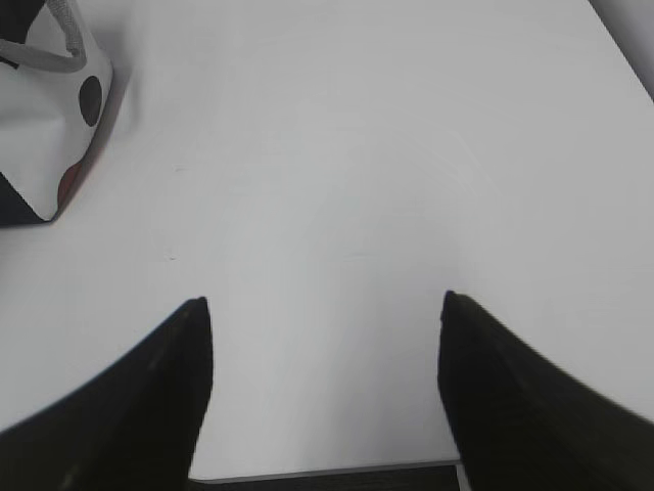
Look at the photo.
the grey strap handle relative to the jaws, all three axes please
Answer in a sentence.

219 millimetres left, 35 millimetres up and 298 millimetres forward to get there.

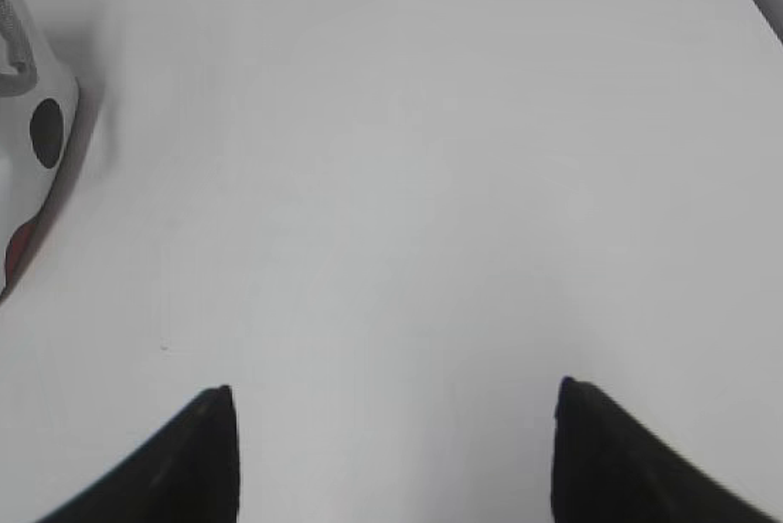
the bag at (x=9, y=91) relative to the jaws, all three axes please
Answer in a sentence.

218 millimetres left, 9 millimetres up and 325 millimetres forward to get there.

